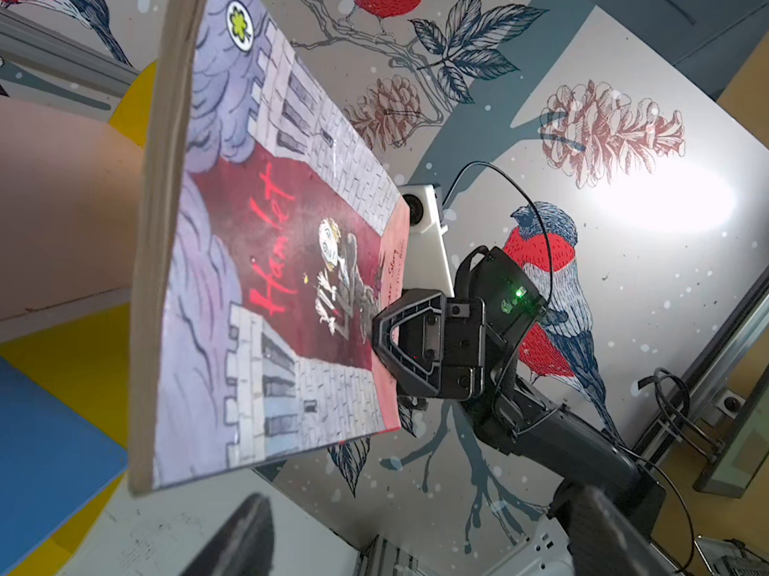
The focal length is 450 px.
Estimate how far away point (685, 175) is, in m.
0.749
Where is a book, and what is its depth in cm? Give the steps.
Location: (272, 234)
Edges: (261, 463), (280, 31)
Size in the image = √((280 - 261)² + (463 - 31)²) = 432 px
Real size ≈ 13.4 cm
Depth = focal length · real size / size in the image = 450 · 13.4 / 432 = 14.0 cm
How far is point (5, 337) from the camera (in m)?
0.175
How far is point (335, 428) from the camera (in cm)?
19.0
